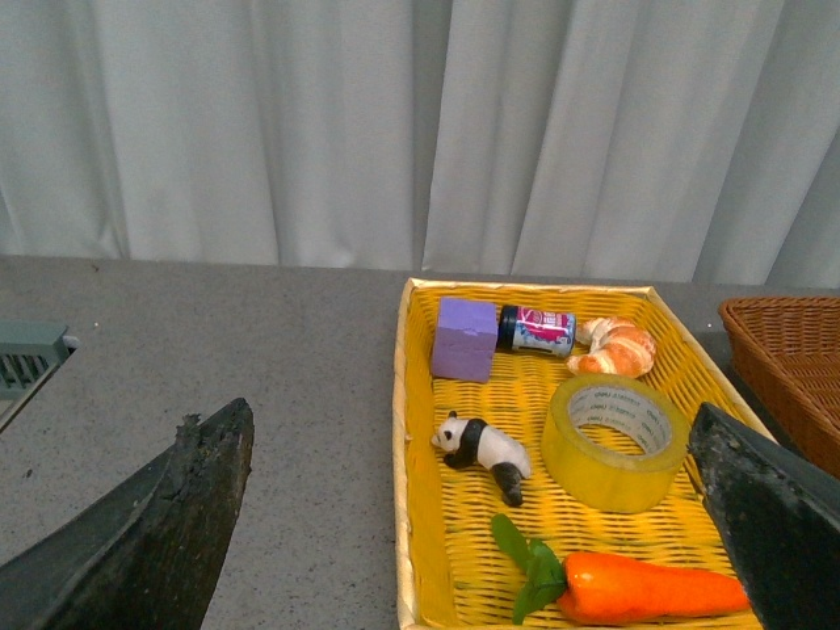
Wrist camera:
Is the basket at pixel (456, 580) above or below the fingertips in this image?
below
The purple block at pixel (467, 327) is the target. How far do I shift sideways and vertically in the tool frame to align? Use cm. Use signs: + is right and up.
[+3.6, -18.6]
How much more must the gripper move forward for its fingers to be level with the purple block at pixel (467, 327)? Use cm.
35.1
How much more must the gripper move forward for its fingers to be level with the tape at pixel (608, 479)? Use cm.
20.2
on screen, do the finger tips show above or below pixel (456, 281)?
below
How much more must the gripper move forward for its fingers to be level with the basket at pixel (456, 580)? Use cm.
13.8
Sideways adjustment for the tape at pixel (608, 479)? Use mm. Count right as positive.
+133
